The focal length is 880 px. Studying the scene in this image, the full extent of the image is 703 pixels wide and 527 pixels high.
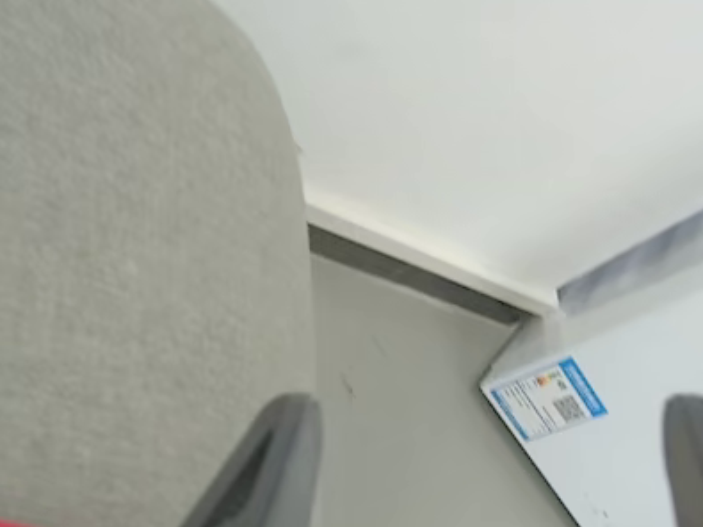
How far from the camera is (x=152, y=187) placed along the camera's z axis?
1.067 ft

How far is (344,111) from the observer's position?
2.207 feet

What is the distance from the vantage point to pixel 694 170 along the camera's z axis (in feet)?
2.338

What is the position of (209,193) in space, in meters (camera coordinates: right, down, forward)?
(-0.052, -0.026, 0.345)

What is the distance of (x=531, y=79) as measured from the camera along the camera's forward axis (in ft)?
2.112

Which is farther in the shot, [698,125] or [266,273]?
[698,125]

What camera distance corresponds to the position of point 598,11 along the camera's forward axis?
594 mm

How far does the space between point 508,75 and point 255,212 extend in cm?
33.8

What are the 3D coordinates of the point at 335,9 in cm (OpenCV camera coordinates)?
(-0.8, -16.3, 59.7)

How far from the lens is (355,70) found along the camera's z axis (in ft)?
2.101

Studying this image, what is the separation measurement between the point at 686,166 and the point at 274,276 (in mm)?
482

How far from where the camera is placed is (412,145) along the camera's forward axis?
0.703 m

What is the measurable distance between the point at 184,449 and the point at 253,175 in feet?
0.439

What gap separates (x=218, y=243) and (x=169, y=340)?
0.175 ft

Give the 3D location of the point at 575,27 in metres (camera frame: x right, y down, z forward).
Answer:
(0.154, -0.161, 0.605)

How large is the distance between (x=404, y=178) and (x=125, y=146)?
431mm

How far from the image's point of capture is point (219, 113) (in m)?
0.377

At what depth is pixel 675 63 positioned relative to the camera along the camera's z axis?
0.627 m
